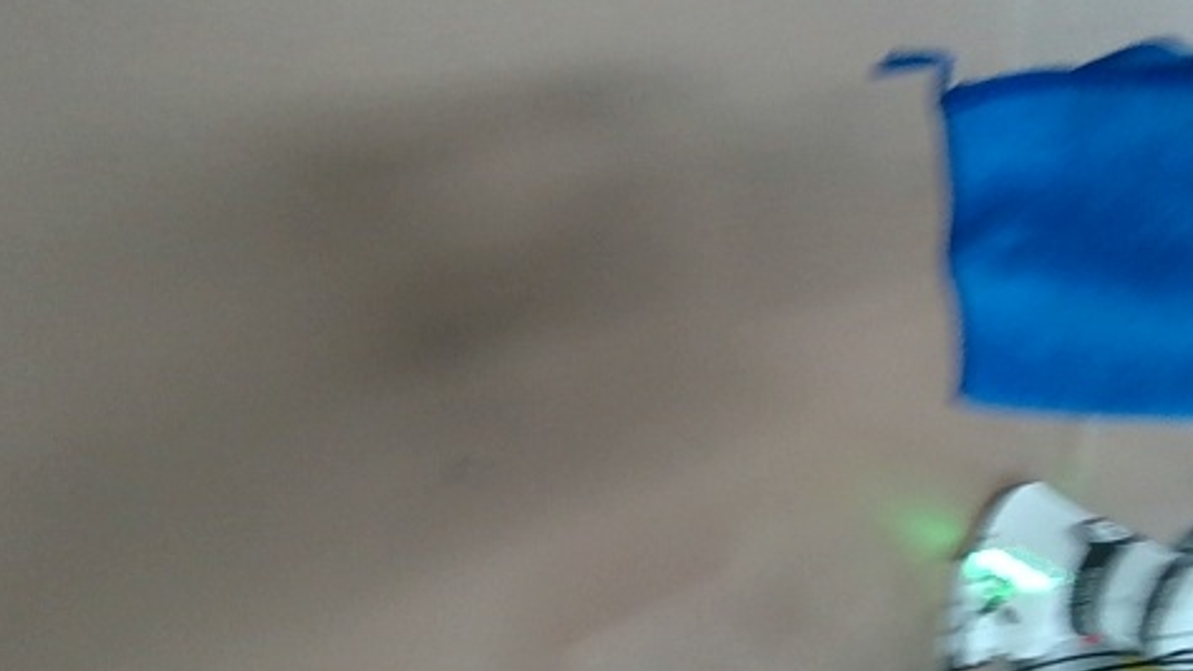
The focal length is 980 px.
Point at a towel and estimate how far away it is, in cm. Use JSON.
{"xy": [1156, 225], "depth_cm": 38.9}
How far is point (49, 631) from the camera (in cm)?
50.3
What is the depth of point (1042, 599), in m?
1.026
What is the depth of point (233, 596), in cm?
56.1
